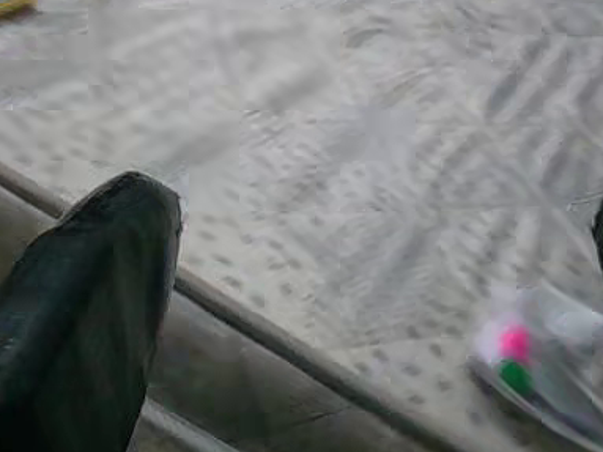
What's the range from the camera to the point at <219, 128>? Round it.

45 cm

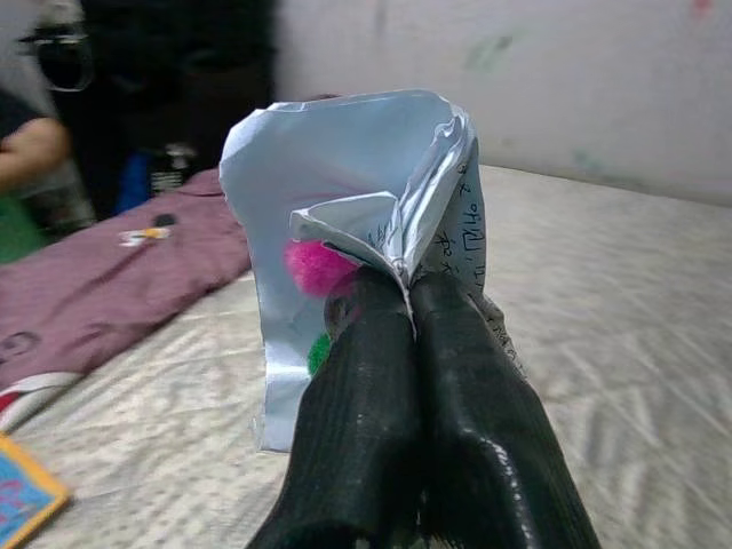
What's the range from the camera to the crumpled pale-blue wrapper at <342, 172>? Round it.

11 cm

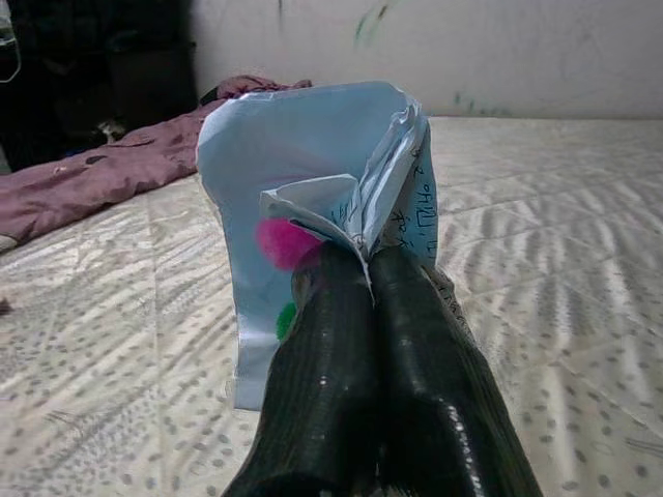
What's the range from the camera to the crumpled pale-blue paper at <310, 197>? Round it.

11 cm

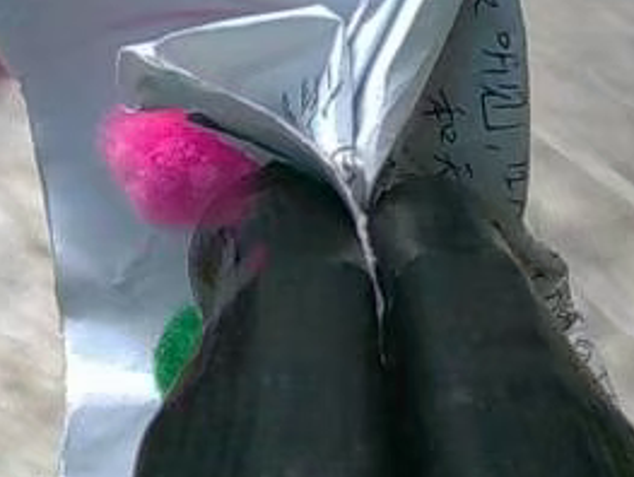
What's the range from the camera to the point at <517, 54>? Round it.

11 cm

